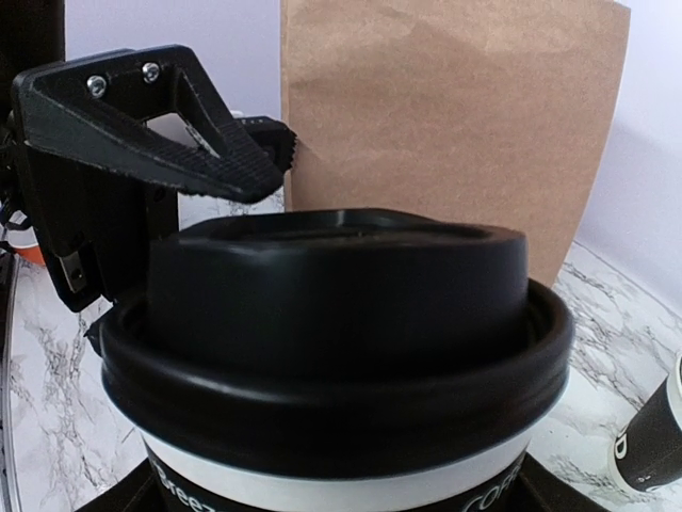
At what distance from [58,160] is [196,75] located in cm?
5.6

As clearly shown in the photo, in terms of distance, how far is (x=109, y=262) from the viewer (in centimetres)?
14.3

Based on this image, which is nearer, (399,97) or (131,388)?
(131,388)

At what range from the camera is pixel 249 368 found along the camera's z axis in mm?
50

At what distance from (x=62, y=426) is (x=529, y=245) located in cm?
43.7

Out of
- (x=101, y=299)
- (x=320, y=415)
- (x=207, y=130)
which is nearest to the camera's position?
(x=320, y=415)

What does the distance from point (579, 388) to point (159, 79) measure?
386 mm

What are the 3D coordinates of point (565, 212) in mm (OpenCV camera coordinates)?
(206, -36, 280)

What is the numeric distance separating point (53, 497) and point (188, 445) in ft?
0.912

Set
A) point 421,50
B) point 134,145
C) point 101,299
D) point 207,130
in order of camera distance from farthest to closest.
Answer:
point 101,299 > point 421,50 > point 207,130 > point 134,145

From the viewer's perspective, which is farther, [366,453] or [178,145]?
[178,145]

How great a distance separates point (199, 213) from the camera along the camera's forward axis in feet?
1.586

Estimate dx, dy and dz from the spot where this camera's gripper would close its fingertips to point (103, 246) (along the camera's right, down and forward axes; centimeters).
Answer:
(-9.9, -5.4, 4.3)

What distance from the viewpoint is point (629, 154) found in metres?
0.378

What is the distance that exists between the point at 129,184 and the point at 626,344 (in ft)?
1.547

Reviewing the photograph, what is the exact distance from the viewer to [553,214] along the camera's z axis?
28.0 cm

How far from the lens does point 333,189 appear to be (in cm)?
23.7

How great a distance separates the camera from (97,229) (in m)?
0.129

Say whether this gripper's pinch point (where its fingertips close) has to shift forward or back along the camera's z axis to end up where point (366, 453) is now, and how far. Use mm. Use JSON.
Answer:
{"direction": "back", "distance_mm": 51}

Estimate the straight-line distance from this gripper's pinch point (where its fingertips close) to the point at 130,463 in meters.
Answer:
0.223

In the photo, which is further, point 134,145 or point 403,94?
point 403,94

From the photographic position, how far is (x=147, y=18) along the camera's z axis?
1.439 ft

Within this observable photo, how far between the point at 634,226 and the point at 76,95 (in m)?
0.598

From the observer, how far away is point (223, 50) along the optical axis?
0.547 meters

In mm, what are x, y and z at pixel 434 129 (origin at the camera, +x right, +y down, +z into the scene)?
(66, -79, 222)

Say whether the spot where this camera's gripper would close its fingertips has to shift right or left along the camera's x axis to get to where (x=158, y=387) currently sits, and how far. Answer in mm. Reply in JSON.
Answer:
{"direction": "left", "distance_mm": 27}

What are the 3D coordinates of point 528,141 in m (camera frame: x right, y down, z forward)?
(0.143, -0.082, 0.235)
